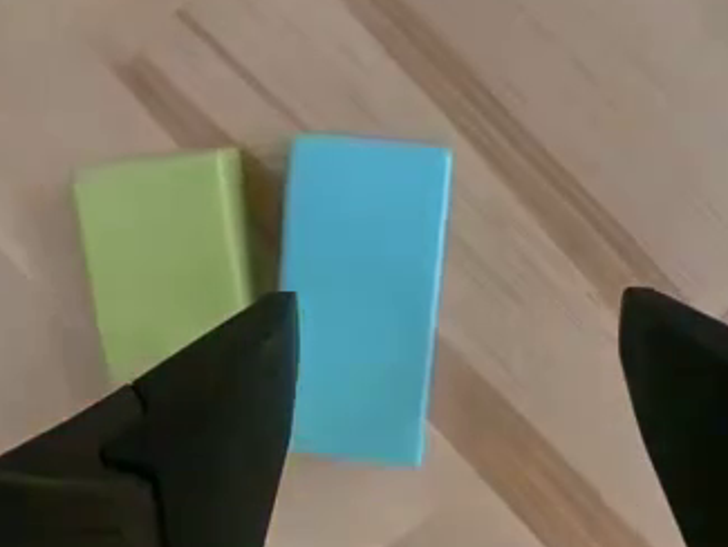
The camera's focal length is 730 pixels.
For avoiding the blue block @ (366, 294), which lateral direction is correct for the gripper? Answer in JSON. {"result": "right"}
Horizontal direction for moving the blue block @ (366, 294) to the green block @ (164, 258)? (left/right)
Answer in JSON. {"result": "left"}
